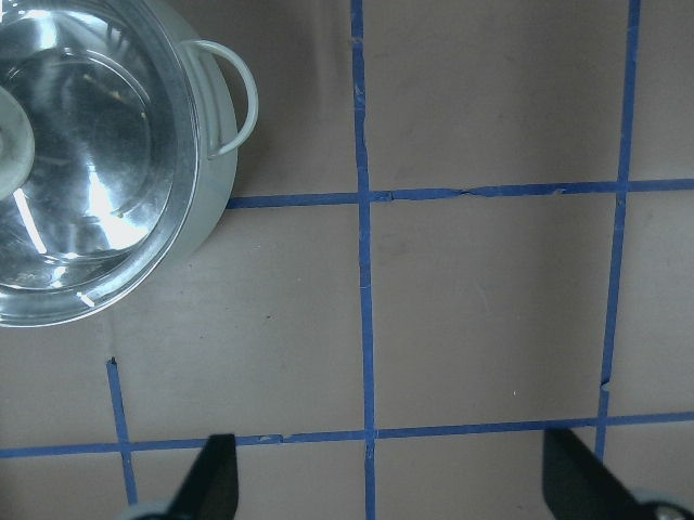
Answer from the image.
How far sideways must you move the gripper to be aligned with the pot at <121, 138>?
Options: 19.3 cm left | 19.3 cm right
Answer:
19.3 cm left
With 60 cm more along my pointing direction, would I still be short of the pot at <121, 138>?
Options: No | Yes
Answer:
No
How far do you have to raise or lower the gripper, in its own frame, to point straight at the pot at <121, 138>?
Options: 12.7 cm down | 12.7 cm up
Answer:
12.7 cm up
